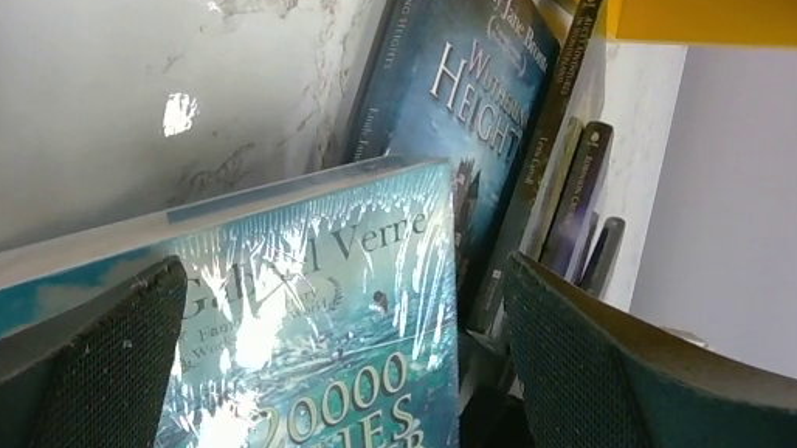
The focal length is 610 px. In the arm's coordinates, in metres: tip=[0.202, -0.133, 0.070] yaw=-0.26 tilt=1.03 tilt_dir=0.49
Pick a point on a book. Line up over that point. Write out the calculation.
Book: at (307, 439)
Spot straight below the gripper: (263, 242)
Gap right in the image ~ 0.012 m
Gap up in the image ~ -0.067 m
Image right, in the arm's axes = (cos(yaw), sin(yaw)) = (cos(-0.26), sin(-0.26)) = (0.966, -0.257)
Image up, in the arm's axes = (-sin(yaw), cos(yaw)) = (0.257, 0.966)
Move = gap right * image right + gap up * image up = 0.012 * (0.966, -0.257) + (-0.067) * (0.257, 0.966) = (-0.006, -0.068) m
Target = tip + move = (0.202, -0.133) + (-0.006, -0.068) = (0.196, -0.201) m
Distance to move = sqrt((-0.006)**2 + (-0.068)**2) = 0.068 m
Lined up before the move (within 0.02 m)? 0.068 >= 0.02, so no
